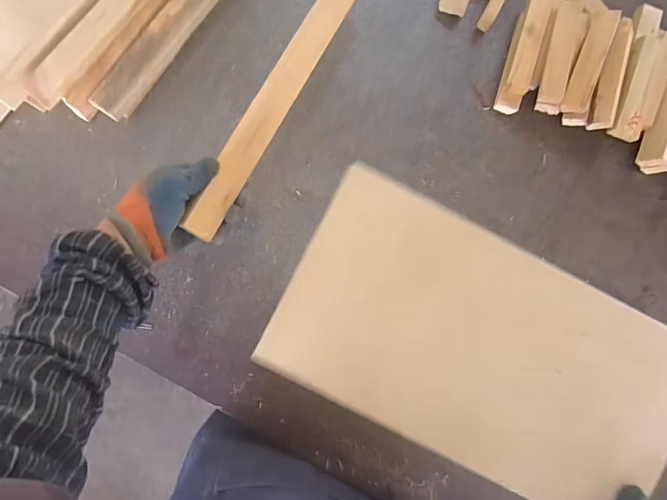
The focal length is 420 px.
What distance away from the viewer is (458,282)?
1.432ft

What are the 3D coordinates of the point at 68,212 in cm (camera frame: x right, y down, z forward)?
(-35.1, -4.8, 56.0)

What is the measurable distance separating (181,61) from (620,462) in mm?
730

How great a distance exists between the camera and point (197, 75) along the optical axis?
60.1cm

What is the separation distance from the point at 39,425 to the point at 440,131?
583mm

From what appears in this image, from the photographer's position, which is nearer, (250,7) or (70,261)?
(70,261)

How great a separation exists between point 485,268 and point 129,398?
1.284 m

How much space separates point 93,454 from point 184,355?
0.990 m

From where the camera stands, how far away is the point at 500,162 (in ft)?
2.102

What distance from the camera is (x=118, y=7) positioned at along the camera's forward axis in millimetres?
551

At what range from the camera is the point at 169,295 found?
1.863ft

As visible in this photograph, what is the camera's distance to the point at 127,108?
56.2 cm

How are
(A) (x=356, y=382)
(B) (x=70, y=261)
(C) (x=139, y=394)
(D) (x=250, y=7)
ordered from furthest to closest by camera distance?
(C) (x=139, y=394) → (D) (x=250, y=7) → (A) (x=356, y=382) → (B) (x=70, y=261)

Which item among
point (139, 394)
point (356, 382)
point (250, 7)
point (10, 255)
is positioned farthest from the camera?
point (139, 394)

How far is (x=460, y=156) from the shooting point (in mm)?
633

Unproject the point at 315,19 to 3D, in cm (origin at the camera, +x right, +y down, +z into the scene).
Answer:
(-2.3, -29.1, 54.1)

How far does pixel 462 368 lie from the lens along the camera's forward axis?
17.42 inches

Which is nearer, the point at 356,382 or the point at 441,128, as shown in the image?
the point at 356,382

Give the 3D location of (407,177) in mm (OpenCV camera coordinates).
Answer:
(107, -105, 615)

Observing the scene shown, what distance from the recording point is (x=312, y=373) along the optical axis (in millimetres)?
438

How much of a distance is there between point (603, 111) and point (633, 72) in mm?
78

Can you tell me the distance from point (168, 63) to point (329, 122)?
235 mm

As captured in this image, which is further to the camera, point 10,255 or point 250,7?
point 250,7
